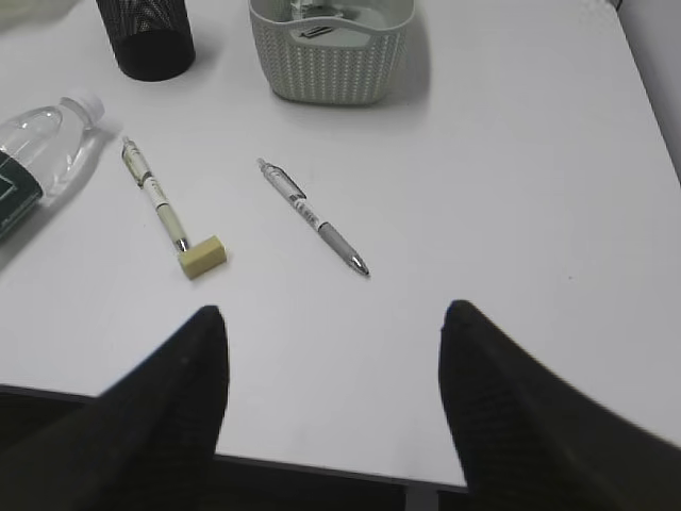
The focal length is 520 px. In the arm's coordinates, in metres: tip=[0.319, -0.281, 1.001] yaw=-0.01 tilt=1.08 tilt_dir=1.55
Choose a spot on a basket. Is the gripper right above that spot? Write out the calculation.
Basket: pixel (330, 48)
Going straight down, the gripper lands: below the picture
Offset right in the picture ≈ 0.003 m
Offset up in the picture ≈ 0.336 m
Picture right, in the arm's axes = (cos(yaw), sin(yaw)) = (cos(-0.01), sin(-0.01)) = (1.000, -0.010)
Picture up, in the arm's axes = (-sin(yaw), cos(yaw)) = (0.010, 1.000)
Move = offset right × picture right + offset up × picture up = 0.003 × (1.000, -0.010) + 0.336 × (0.010, 1.000) = (0.006, 0.336) m
Goal = tip + move = (0.319, -0.281) + (0.006, 0.336) = (0.325, 0.055) m
Distance to move = √(0.006² + 0.336²) = 0.336 m
Lined up (within 0.02 m)? 0.336 ≥ 0.02, so no
